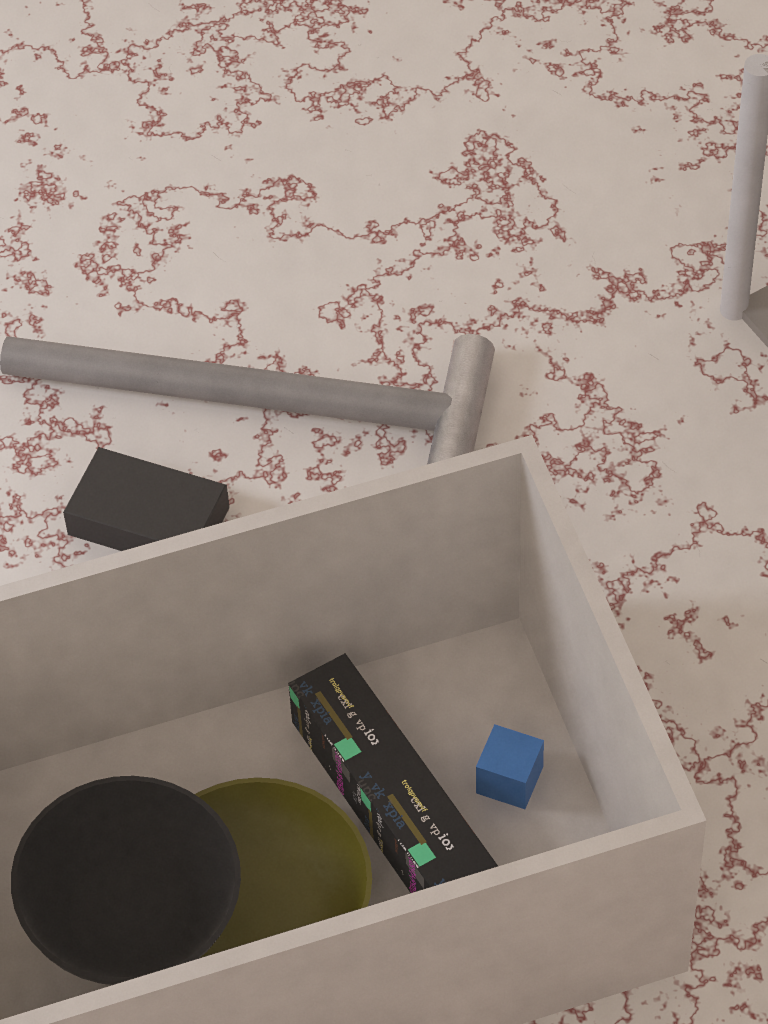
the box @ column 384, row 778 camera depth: 1.63 m
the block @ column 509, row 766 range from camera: 1.65 m
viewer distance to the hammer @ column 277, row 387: 1.83 m
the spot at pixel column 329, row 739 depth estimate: 1.65 m
